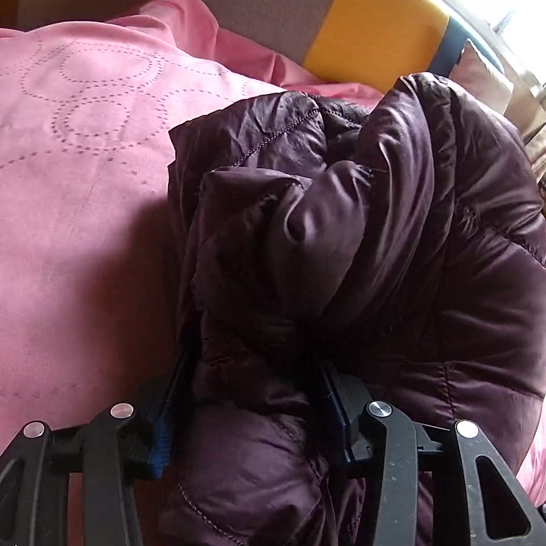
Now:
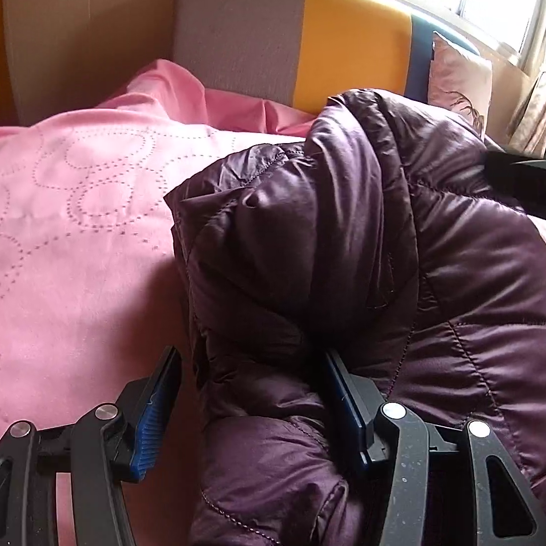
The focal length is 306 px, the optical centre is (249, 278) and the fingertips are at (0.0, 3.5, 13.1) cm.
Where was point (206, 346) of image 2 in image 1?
[201, 323]
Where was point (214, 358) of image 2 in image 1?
[209, 339]
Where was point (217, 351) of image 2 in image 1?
[214, 334]
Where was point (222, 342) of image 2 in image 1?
[221, 328]
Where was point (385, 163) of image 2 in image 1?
[439, 181]
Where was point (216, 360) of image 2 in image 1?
[211, 342]
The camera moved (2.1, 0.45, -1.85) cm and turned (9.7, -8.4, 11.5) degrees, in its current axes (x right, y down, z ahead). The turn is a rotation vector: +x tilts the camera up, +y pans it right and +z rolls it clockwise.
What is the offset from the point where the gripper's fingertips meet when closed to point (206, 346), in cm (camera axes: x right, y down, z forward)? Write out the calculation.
In image 1: (201, 323)
Lens distortion: small
Without the rotation = (201, 323) rotated by (-9.7, 8.4, -11.5) degrees = (261, 381)
Disparity in x = 261 - 206 = 55 px
Pixels from centre = 261 - 249 = 12 px
Depth = (focal length * move right - pixels from centre * move ahead) / disparity = (306 * 2.1 - 12 * (-1.85)) / 55 = (642.6 - (-22.2)) / 55 = 664.8 / 55 = 12.1 cm
Right of the camera = (x - centre x) * depth / focal length = (206 - 249) * 12.1 / 306 = -1.7 cm
Down from the camera = (y - centre y) * depth / focal length = (346 - 278) * 12.1 / 306 = 2.7 cm
From the fingertips = (right, down, depth) - fingertips = (-1.7, 2.7, 12.1) - (0.0, 3.5, 13.1) = (-1.7, -0.8, -1.0) cm
If I closed now, would that point be between the fingertips? yes
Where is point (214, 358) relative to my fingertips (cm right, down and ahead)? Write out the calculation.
In image 1: (209, 339)
Lens distortion: small
Without the rotation = (209, 339) rotated by (-9.7, 8.4, -11.5) degrees = (272, 397)
Disparity in x = 272 - 214 = 58 px
Pixels from centre = 272 - 249 = 23 px
Depth = (focal length * move right - pixels from centre * move ahead) / disparity = (306 * 2.1 - 23 * (-1.85)) / 58 = (642.6 - (-42.55)) / 58 = 685.15 / 58 = 11.8 cm
Right of the camera = (x - centre x) * depth / focal length = (214 - 249) * 11.8 / 306 = -1.3 cm
Down from the camera = (y - centre y) * depth / focal length = (358 - 278) * 11.8 / 306 = 3.1 cm
From the fingertips = (right, down, depth) - fingertips = (-1.3, 3.1, 11.8) - (0.0, 3.5, 13.1) = (-1.3, -0.4, -1.3) cm
If I closed now, would that point be between the fingertips? yes
